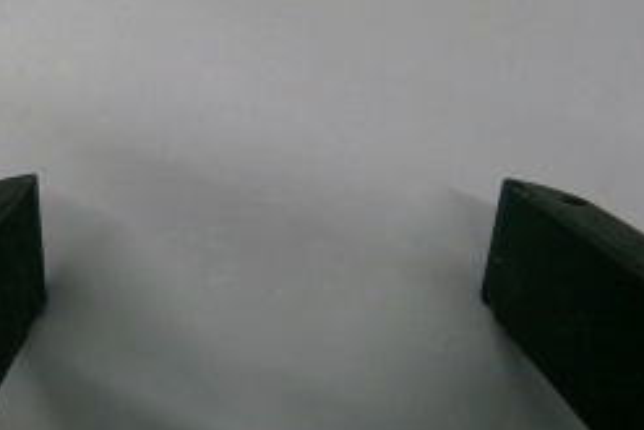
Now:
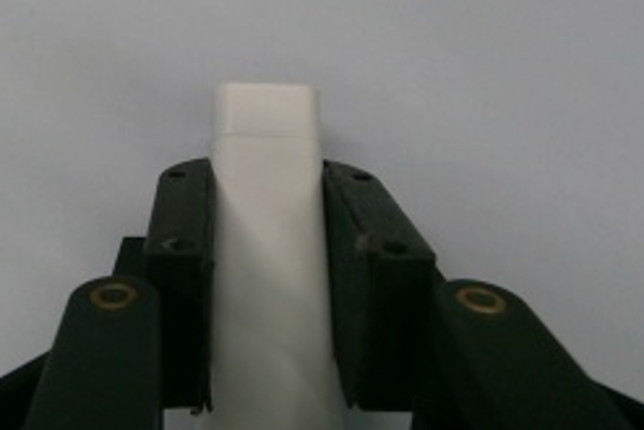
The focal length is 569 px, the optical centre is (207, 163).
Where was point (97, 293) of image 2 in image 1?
on the gripper
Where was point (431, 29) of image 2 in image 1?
out of view
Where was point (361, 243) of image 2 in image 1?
on the gripper
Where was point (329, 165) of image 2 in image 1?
on the gripper
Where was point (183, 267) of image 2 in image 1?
on the gripper
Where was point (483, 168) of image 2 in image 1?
out of view
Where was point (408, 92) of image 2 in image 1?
out of view
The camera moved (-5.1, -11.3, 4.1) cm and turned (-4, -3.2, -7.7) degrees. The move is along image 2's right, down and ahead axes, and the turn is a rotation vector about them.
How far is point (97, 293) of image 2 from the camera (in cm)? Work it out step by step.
Same point in image 1: it moves with the camera, so can't triangulate
Depth ~ 6.9 cm
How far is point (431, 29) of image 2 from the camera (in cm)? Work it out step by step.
Same point in image 1: out of view, so can't triangulate
Depth ~ 13.7 cm
